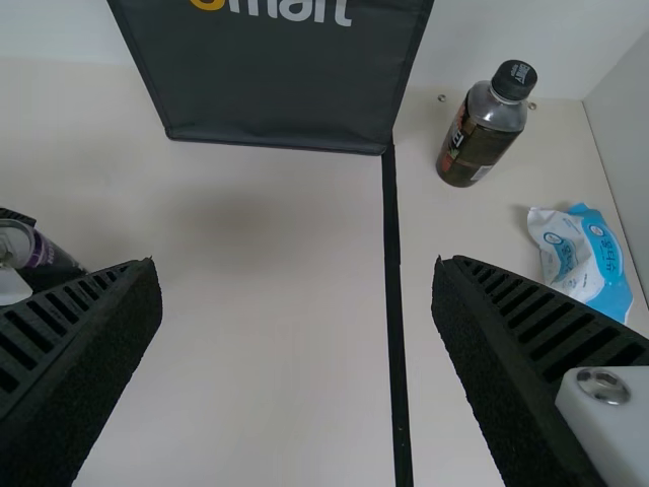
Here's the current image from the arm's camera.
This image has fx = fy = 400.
Distance from the spot at pixel (68,317) to the spot at pixel (329,431)? Give it in cm.

35.6 centimetres.

Which sits further from the lens, the spot at pixel (96,348) or the spot at pixel (383,156)?

The spot at pixel (383,156).

Ranking the spot at pixel (270,234) and the spot at pixel (329,431) by distance from the camera, which comes out farther?

The spot at pixel (270,234).

What is the depth value of the spot at pixel (221,178)? Give it in cm.

50.7 centimetres.

How much distance separates the camera from the spot at pixel (68,317)? Give it in cm.

8.5 centimetres.

I'd like the distance from the camera to the spot at pixel (423,117). Give it in cm.

57.6 centimetres.

